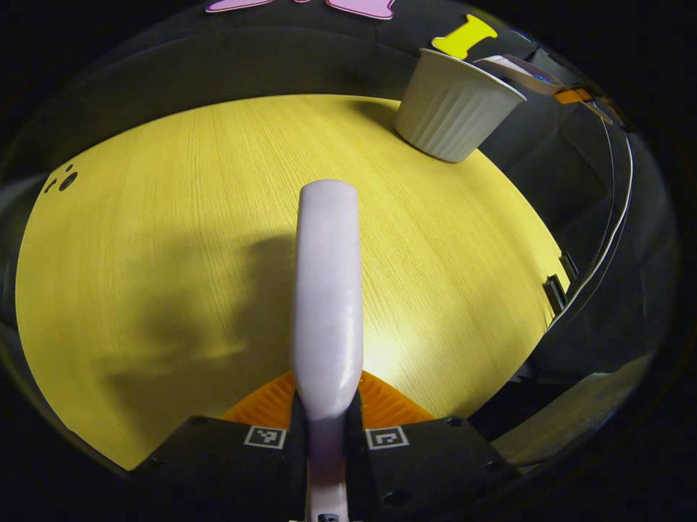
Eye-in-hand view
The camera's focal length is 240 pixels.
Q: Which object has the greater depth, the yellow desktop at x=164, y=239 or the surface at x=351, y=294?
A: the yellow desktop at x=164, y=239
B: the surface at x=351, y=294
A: A
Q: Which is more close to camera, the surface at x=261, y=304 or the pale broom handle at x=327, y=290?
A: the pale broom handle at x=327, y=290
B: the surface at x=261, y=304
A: A
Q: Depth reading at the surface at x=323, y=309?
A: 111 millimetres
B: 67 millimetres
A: A
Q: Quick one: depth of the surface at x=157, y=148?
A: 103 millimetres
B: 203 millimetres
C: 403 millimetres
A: B
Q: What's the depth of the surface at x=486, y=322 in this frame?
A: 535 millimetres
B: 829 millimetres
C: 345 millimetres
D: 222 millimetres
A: D
